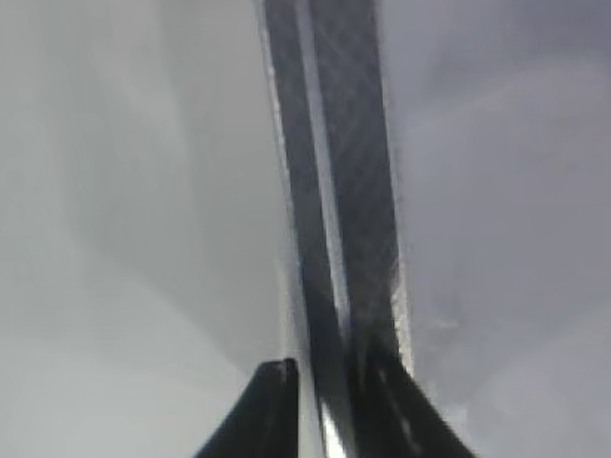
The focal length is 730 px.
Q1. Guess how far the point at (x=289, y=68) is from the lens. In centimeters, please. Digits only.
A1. 10.6

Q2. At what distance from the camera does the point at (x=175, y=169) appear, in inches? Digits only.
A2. 4.6

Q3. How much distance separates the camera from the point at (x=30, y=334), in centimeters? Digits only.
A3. 12.7

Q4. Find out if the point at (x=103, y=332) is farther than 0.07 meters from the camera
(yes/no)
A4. Yes

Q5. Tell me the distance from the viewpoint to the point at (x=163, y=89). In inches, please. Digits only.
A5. 4.5

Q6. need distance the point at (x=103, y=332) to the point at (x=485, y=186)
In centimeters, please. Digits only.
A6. 6.9

